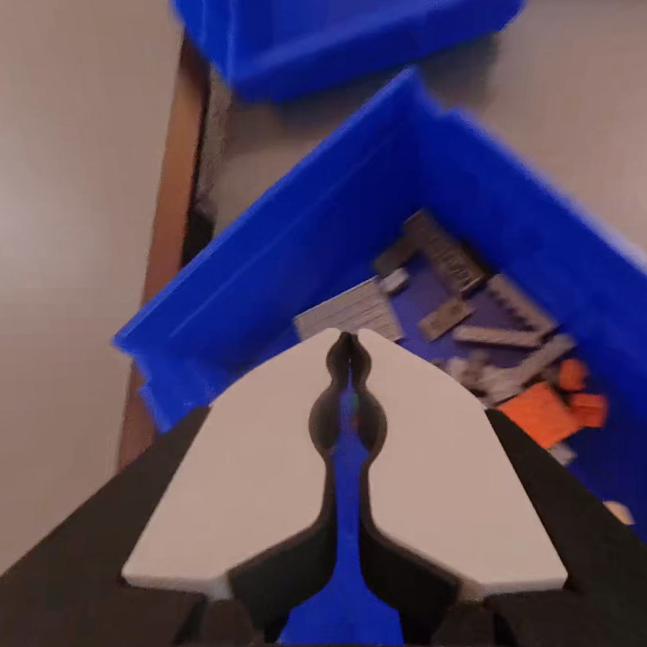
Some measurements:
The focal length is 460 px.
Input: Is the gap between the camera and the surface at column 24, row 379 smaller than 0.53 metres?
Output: Yes
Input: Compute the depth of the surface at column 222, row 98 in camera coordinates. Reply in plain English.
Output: Maybe 0.425 metres.
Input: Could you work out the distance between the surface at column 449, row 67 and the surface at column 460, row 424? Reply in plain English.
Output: Somewhere around 0.344 metres.
